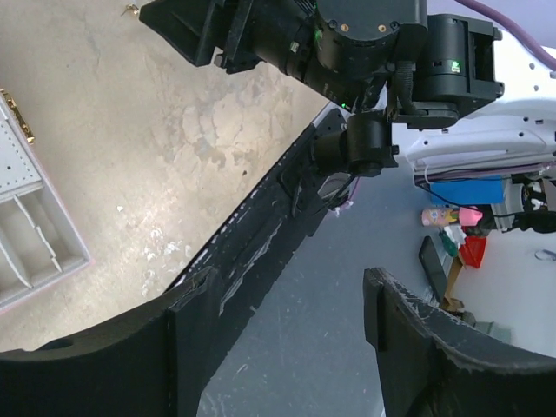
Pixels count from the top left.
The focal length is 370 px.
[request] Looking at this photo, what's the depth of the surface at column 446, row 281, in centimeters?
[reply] 91.3cm.
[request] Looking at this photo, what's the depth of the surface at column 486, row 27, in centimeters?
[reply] 28.0cm.
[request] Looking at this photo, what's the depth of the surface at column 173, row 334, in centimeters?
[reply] 9.6cm.
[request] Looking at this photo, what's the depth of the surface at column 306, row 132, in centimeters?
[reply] 59.4cm.
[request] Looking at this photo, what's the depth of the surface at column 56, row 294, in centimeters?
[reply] 34.9cm.
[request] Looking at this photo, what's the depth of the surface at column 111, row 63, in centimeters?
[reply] 39.5cm.
